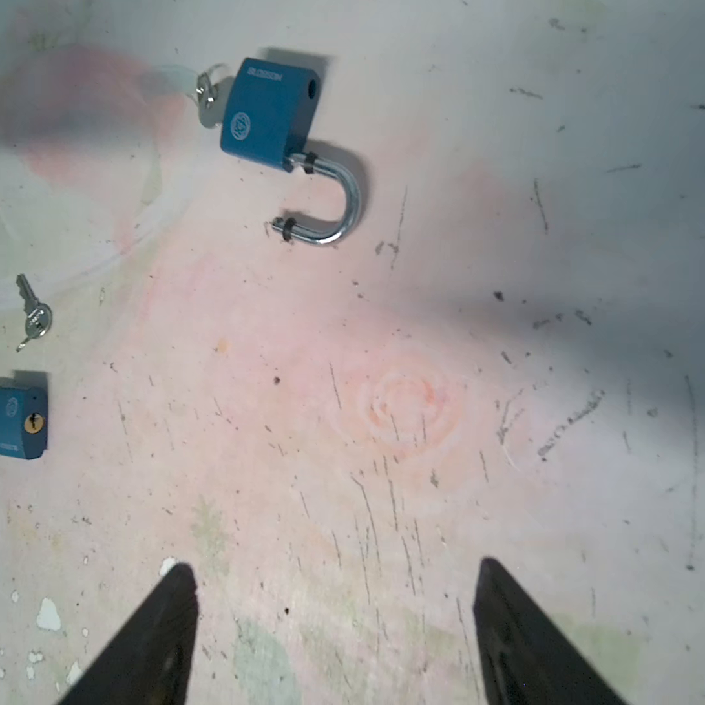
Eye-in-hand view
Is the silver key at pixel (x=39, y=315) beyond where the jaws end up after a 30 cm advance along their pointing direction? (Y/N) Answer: N.
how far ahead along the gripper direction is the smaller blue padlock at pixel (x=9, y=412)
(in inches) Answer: About 5.6 in.
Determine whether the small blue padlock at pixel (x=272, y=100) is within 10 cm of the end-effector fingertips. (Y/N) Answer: N.
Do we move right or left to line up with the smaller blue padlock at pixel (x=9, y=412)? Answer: Hmm, left.
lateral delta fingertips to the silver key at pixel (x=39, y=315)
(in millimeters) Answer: Roughly 169 mm left.
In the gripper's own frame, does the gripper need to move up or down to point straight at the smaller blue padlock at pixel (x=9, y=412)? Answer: It's down in the gripper's frame.
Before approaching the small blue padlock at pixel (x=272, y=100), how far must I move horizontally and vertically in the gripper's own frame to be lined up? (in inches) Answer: You'd move 0.8 in left and 3.4 in up.
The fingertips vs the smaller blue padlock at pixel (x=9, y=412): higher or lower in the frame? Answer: In the frame, the fingertips appear lower than the smaller blue padlock at pixel (x=9, y=412).
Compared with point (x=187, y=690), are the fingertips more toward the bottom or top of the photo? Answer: The fingertips are nearer the top of the photo than point (x=187, y=690).
